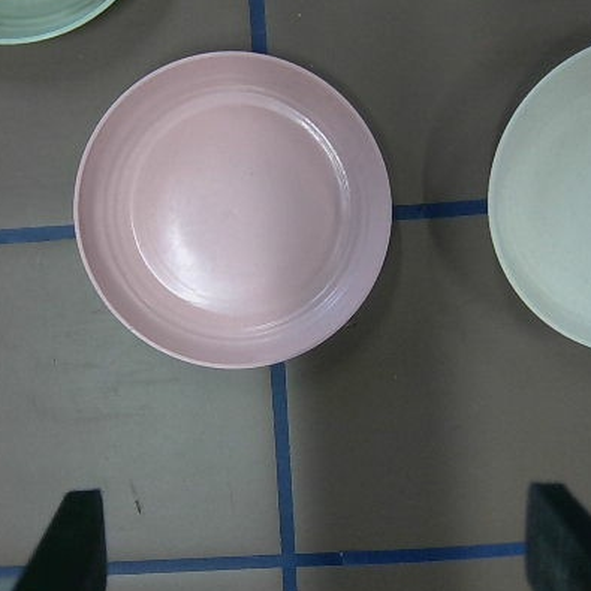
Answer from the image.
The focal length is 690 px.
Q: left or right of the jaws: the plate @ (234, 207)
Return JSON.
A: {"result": "left"}
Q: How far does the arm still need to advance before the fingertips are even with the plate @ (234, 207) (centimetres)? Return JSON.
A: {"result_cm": 31.1}
